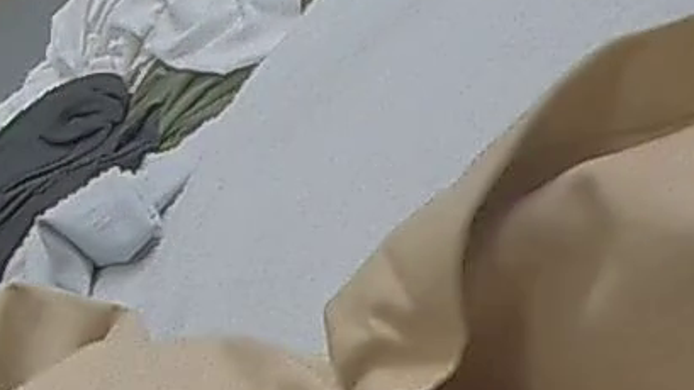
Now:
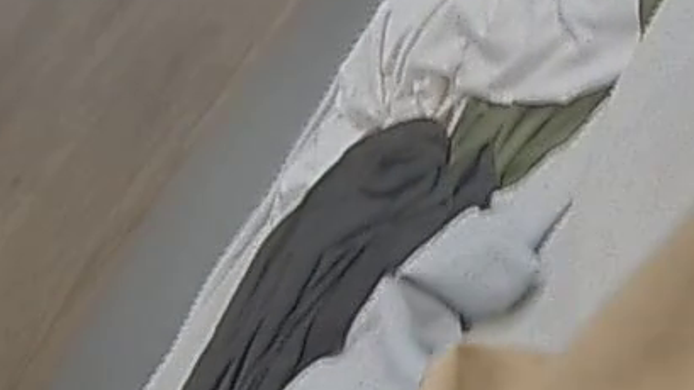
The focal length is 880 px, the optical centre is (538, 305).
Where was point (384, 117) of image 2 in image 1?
[79, 70]
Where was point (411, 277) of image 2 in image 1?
[51, 225]
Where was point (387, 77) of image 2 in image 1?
[91, 31]
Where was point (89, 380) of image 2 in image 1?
out of view
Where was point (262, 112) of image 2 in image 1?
[5, 47]
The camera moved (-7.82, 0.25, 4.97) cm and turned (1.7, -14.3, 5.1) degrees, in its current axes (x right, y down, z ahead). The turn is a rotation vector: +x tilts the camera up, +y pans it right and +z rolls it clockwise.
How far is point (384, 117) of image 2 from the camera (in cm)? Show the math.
In image 1: (79, 70)
Lens distortion: too large to triangulate
Estimated depth ≈ 56.6 cm
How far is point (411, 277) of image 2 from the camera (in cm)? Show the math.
In image 1: (51, 225)
Lens distortion: too large to triangulate
Estimated depth ≈ 38.9 cm
